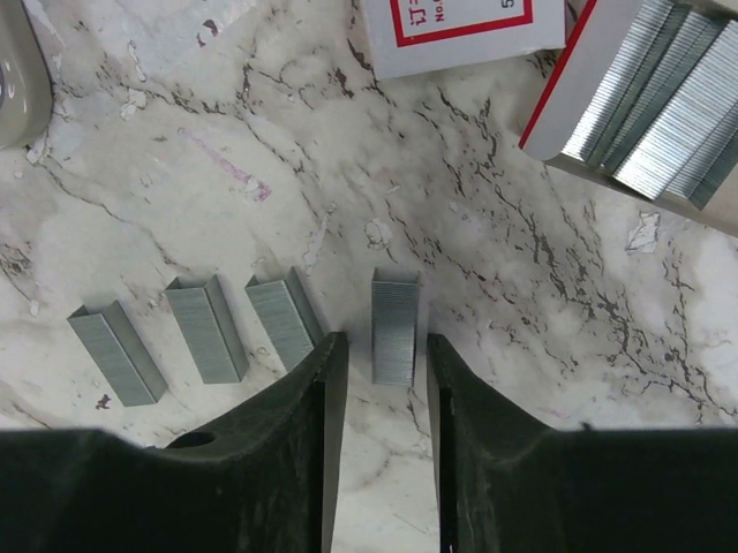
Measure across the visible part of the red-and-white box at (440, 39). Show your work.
Real span ≈ 3.8 cm
Endpoints: (369, 39), (564, 39)
Span in the image = 564 − 369 = 195 px
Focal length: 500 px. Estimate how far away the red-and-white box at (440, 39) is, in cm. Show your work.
Depth = focal length × real span / span in the image = 500 × 3.8 / 195 = 9.7 cm
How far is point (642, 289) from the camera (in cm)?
13.6
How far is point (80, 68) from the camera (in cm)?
11.7
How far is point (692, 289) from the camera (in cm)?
13.5
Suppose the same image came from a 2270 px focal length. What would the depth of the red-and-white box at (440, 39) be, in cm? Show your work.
Depth = focal length × real span / span in the image = 2270 × 3.8 / 195 = 44.2 cm
